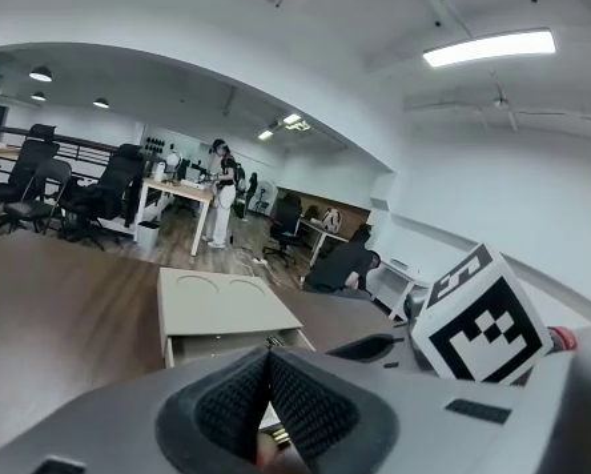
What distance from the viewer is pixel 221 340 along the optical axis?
277mm

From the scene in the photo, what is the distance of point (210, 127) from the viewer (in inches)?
181.75

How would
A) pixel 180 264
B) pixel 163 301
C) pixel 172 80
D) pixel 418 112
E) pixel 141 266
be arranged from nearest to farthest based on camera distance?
pixel 163 301 → pixel 141 266 → pixel 180 264 → pixel 418 112 → pixel 172 80

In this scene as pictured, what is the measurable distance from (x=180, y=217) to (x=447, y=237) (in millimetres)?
4288

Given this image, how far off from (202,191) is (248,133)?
3452 millimetres

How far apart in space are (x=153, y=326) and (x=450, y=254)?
10.028ft

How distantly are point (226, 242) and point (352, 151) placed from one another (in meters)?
3.33

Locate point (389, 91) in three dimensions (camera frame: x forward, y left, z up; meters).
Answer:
(2.600, -1.465, 2.185)

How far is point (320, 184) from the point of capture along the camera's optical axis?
5064 mm

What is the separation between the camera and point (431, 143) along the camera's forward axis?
2704mm

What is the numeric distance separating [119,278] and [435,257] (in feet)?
10.32

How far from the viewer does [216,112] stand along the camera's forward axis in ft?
14.88

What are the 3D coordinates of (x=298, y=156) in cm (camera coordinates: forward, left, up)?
(576.4, -13.3, 238.0)

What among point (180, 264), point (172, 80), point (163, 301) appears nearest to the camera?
point (163, 301)

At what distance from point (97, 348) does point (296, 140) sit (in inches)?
233.35

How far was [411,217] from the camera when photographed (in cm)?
284.5

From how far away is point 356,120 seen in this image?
253.6cm

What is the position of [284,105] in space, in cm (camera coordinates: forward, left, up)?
(221.0, 9.7, 159.1)

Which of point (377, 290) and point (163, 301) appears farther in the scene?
point (377, 290)

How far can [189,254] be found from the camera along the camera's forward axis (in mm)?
2114

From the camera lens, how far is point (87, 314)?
0.19 m

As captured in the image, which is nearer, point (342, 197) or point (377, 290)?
point (377, 290)

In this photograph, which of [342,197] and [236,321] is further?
[342,197]
